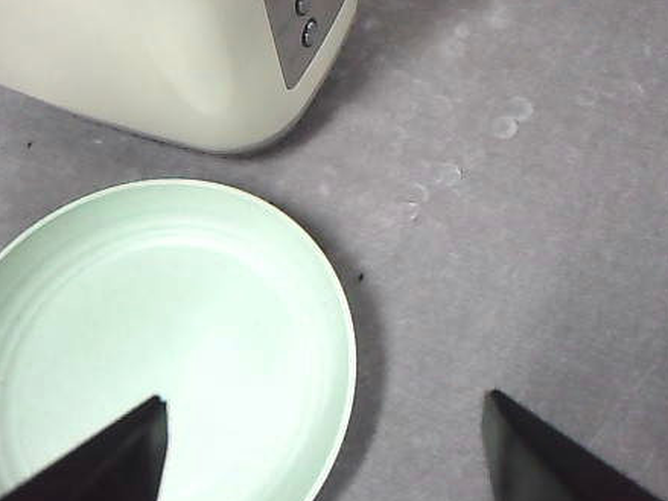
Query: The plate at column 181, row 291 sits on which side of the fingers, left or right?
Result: left
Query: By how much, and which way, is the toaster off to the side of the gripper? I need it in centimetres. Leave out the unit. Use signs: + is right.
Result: -6
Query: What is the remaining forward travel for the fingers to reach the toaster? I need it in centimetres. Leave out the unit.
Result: 19
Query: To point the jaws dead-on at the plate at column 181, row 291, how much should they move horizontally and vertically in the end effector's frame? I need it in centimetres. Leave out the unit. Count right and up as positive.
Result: -7, -8
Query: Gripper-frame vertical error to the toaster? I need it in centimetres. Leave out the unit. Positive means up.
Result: +6
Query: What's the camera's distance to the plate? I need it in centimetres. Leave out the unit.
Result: 36
